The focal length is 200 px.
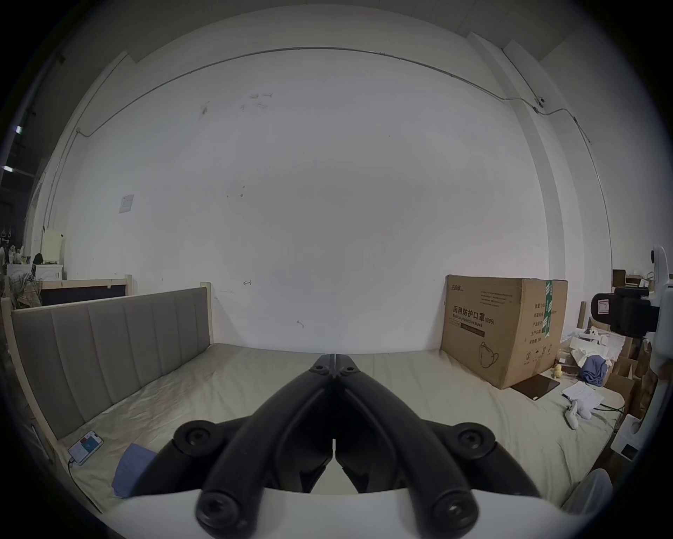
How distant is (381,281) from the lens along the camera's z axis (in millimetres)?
1168

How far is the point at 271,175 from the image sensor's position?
113.4 centimetres

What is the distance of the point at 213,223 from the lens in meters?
1.113

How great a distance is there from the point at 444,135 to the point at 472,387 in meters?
1.676

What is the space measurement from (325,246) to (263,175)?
619mm

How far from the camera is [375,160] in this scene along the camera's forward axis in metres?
1.164

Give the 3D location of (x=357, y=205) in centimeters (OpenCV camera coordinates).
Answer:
(12.2, -39.4, 116.0)

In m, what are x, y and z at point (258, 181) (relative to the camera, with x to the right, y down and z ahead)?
(-0.499, -0.566, 1.130)

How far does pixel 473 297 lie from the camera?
90.2 centimetres

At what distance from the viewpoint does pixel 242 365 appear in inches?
33.45

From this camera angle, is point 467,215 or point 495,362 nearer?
point 495,362

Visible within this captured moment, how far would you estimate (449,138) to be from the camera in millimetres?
1183

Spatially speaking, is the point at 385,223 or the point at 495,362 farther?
the point at 385,223

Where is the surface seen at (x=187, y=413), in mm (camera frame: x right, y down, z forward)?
(-482, 463, 411)

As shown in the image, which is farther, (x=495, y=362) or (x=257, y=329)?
(x=257, y=329)

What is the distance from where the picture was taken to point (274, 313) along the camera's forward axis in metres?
1.134

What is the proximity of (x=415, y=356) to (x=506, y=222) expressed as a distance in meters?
1.289

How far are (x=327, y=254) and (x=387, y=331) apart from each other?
0.594 meters

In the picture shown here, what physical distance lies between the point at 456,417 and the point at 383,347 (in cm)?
70.1

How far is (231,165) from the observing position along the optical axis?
1.118 meters

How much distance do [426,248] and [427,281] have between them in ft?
0.681
